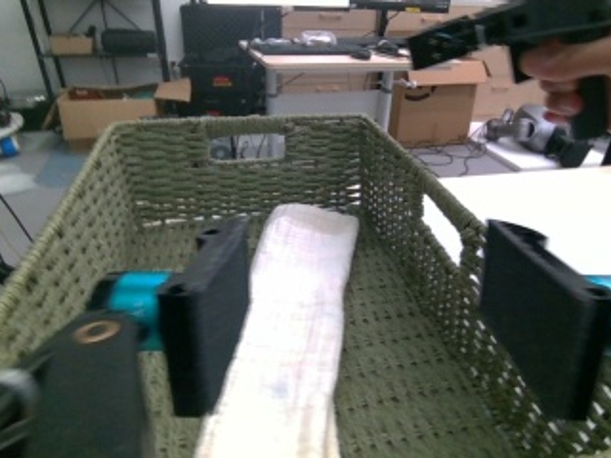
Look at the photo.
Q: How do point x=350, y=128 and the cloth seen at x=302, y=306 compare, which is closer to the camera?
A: The cloth seen at x=302, y=306.
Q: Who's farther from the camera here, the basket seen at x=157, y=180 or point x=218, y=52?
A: Point x=218, y=52.
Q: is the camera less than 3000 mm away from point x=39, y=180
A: Yes.
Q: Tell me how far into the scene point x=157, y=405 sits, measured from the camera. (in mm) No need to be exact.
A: ~272 mm.
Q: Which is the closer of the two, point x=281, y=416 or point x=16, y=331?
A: Point x=16, y=331.
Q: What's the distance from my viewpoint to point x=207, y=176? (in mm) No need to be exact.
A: ~450 mm.
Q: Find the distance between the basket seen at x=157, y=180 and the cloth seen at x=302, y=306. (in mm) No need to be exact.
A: ~220 mm.
